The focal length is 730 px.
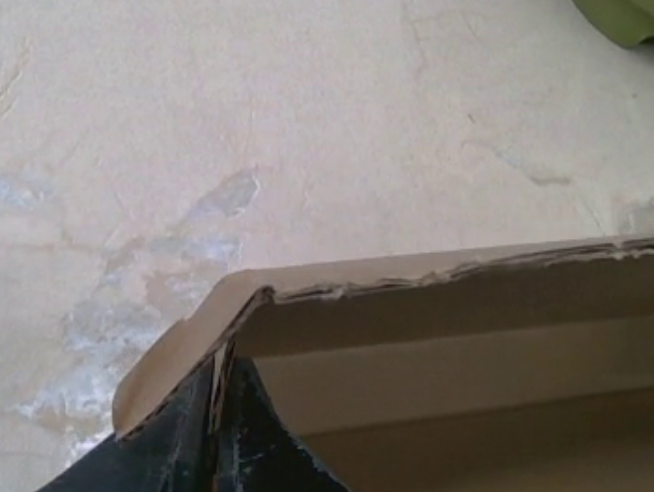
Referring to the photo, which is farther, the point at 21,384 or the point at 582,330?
the point at 582,330

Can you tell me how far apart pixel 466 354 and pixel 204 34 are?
0.161 m

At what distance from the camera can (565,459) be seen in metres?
0.255

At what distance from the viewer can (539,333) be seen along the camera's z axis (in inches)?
10.23

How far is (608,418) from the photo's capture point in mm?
266

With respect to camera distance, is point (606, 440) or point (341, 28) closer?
point (606, 440)

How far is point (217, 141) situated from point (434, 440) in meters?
0.133

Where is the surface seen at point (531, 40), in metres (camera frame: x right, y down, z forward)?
(0.090, -0.092, 0.334)

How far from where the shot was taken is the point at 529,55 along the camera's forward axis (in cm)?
33.0

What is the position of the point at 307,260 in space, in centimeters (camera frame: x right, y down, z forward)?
(-0.8, 0.5, 26.3)

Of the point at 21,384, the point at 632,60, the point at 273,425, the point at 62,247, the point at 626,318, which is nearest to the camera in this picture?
the point at 273,425

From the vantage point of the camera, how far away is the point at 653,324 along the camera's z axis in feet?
0.875

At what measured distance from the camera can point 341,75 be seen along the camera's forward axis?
0.301m

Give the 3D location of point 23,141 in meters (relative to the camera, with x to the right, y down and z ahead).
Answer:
(-0.110, -0.038, 0.255)

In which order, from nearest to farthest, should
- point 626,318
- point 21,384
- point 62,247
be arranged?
1. point 21,384
2. point 62,247
3. point 626,318

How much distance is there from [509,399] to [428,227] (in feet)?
0.226

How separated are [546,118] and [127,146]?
0.573 feet

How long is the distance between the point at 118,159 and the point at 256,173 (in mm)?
51

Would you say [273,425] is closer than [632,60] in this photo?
Yes

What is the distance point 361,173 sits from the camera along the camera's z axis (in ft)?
0.930

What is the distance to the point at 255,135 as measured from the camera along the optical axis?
0.279 m

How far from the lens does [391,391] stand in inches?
9.82

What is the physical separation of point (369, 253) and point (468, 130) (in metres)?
0.074
